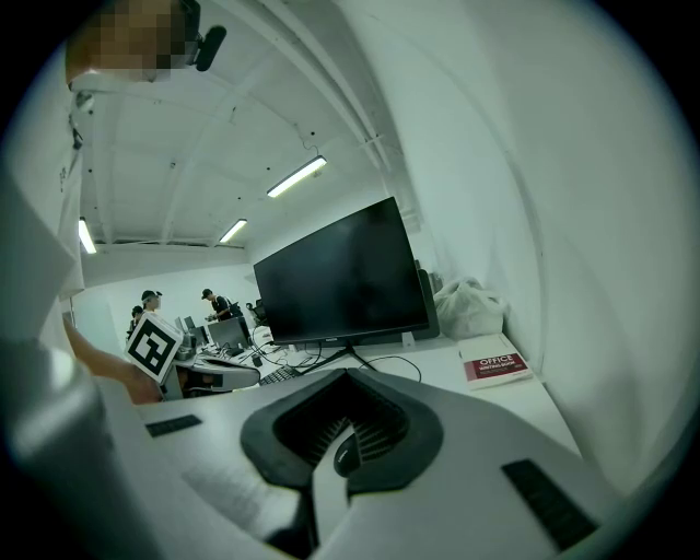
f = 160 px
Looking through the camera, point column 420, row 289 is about 0.39 m away.
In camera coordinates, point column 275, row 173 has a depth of 2.55 m.
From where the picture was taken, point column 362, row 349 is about 0.59 m away.
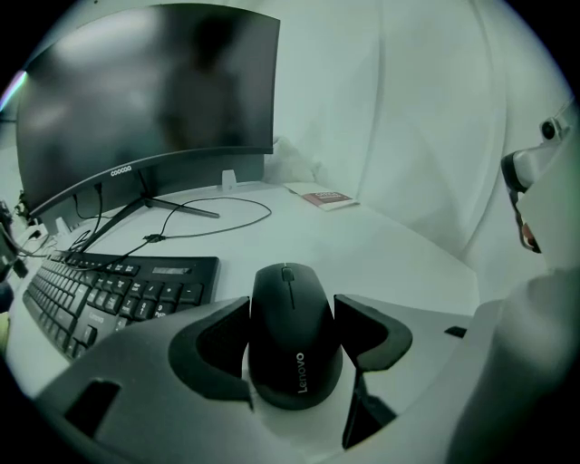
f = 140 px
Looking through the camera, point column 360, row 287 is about 0.13 m away.
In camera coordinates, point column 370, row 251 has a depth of 0.19 m.
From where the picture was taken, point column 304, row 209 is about 0.29 m away.
